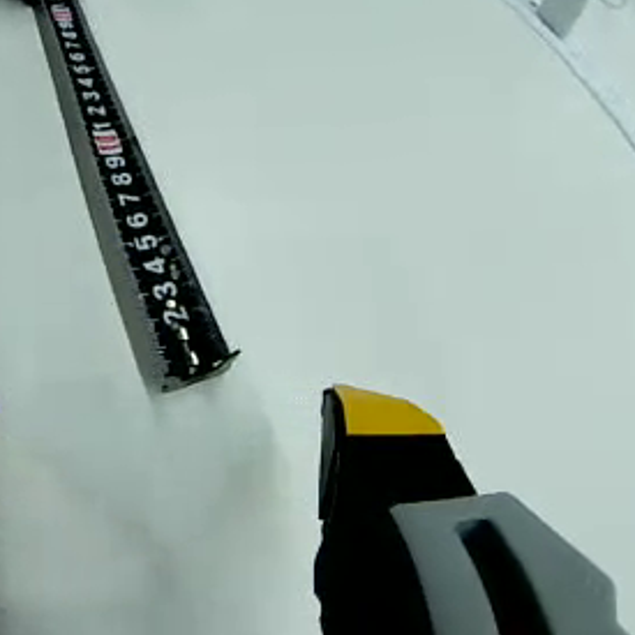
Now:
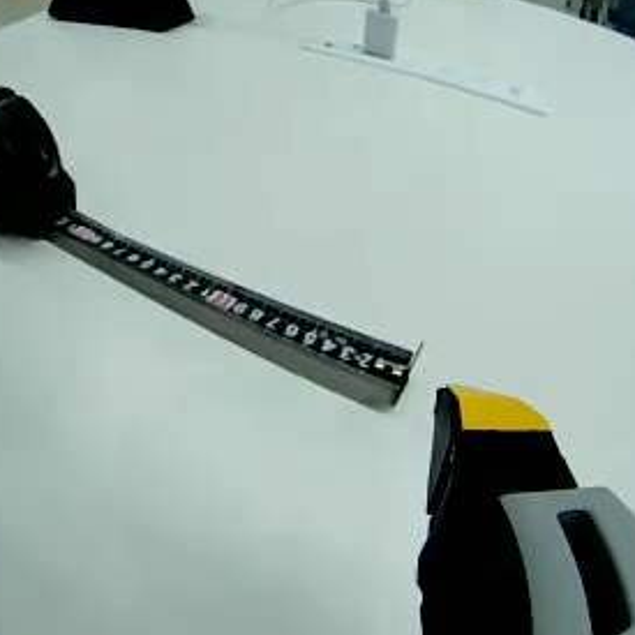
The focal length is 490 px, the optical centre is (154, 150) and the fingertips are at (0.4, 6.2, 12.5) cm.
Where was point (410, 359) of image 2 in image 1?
[223, 358]
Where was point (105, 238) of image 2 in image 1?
[73, 28]
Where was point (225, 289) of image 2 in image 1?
[121, 134]
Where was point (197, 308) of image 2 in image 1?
[81, 136]
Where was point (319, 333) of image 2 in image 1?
[161, 245]
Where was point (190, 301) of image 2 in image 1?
[81, 125]
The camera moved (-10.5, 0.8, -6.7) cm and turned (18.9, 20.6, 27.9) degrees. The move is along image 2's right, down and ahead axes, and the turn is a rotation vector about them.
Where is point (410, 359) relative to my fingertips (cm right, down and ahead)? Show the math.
Same point in image 1: (223, 358)
Lens distortion: too large to triangulate
Depth ≈ 19.0 cm
Right of the camera ≈ 11.8 cm
Down from the camera ≈ 9.7 cm
From the fingertips = (right, down, depth) − fingertips = (11.8, 9.7, 19.0) − (0.4, 6.2, 12.5) = (11.4, 3.5, 6.5) cm
Between the fingers? no
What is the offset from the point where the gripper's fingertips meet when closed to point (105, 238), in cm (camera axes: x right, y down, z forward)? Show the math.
Same point in image 1: (73, 28)
Lens distortion: small
Without the rotation = (73, 28) rotated by (-18.9, -20.6, -27.9) degrees = (-136, 288)
Shift in x = -136 − 105 = -241 px
Pixels from centre = -136 − 154 = -290 px
Depth = (focal length × move right − pixels from centre × move ahead) ÷ shift = (490 × (-10.5) − (-290) × (-6.7)) ÷ (-241) = (-5145 − 1943) ÷ (-241) = -7088 ÷ (-241) = 29.4 cm
Right of the camera = (x − centre x) × depth ÷ focal length = (105 − 154) × 29.4 ÷ 490 = -2.9 cm
Down from the camera = (y − centre y) × depth ÷ focal length = (238 − 150) × 29.4 ÷ 490 = 5.3 cm
From the fingertips = (right, down, depth) − fingertips = (-2.9, 5.3, 29.4) − (0.4, 6.2, 12.5) = (-3.3, -0.9, 16.9) cm
Between the fingers? no
